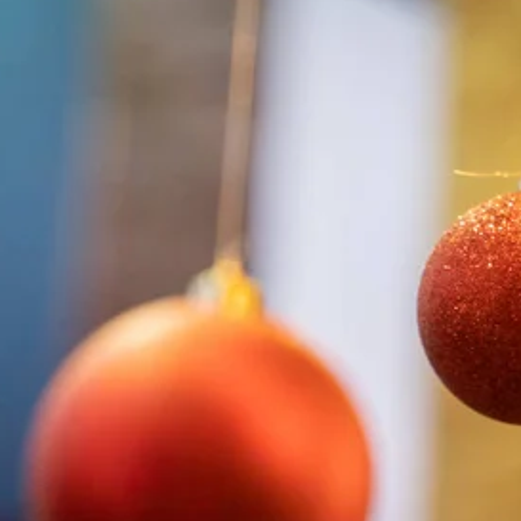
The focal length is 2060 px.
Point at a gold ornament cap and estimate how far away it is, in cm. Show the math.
Location: (228, 291)
Edge pixels: (195, 277), (262, 306)
Size in the image = sqrt((262 - 195)^2 + (306 - 277)^2) = 73 px
Physical size ≈ 1.6 cm
Distance = focal length * physical size / size in the image = 2060 * 1.6 / 73 = 45.2 cm
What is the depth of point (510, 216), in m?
0.331
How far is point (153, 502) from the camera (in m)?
0.408
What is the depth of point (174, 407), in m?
0.411
